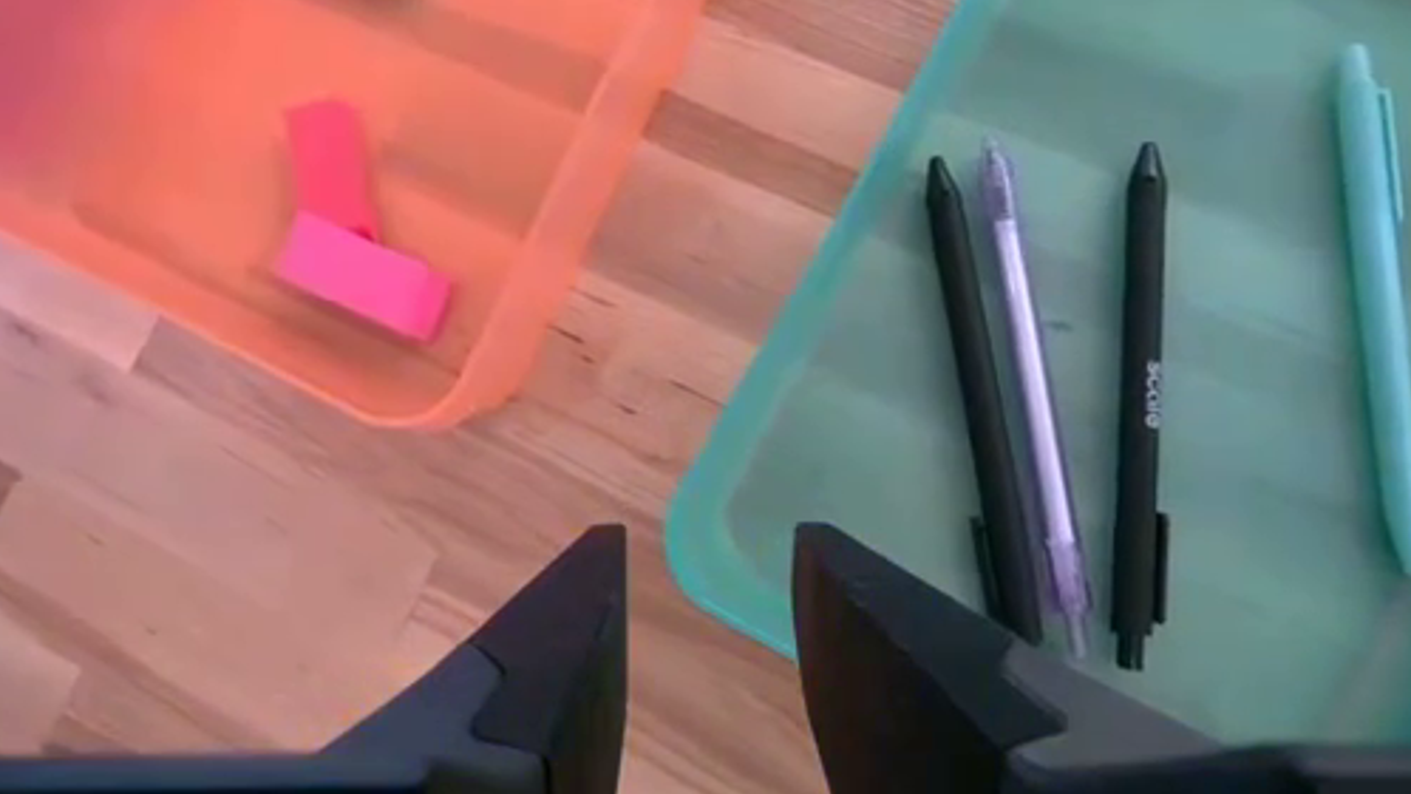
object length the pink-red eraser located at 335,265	2.0 inches
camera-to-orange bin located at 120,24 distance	12.2 inches
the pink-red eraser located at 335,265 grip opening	0.8 inches
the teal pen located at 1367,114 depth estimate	10.1 inches
